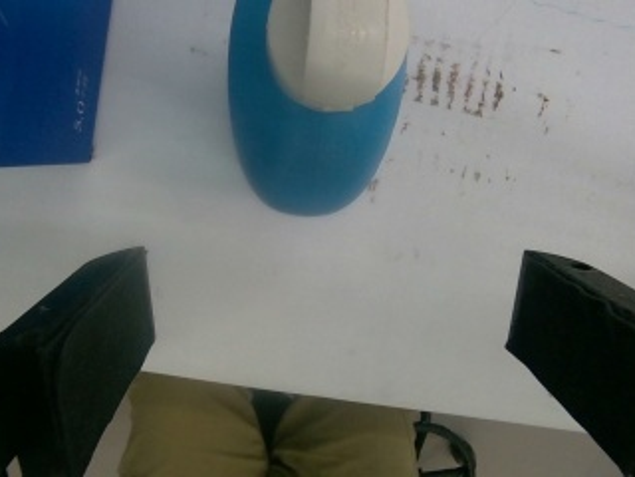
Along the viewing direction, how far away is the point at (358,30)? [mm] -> ~91 mm.
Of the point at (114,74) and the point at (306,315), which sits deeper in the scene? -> The point at (306,315).
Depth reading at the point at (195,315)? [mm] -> ~300 mm.
